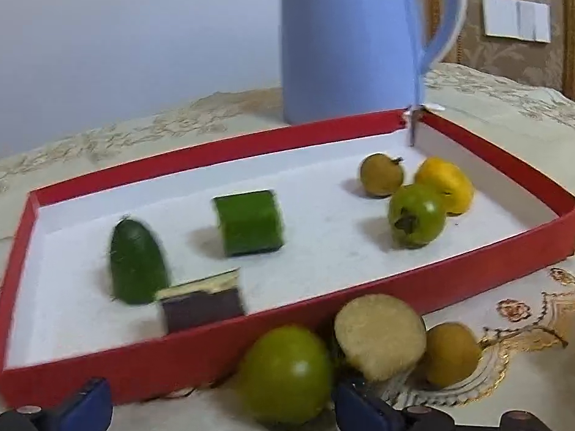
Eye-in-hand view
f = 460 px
On a mirror-reversed display of this view, which side of the green fruit at <287, 372> would the yellow fruit at <437, 173> show up on, right or left?
Answer: left
Which side of the green cut chunk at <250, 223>, right or left as the camera sees it, would you poke so that it slides farther from the yellow fruit at <437, 173>?
Answer: right
Would the green fruit at <287, 372> take up less of the picture if it were relocated to the green cut chunk's position?
Answer: yes
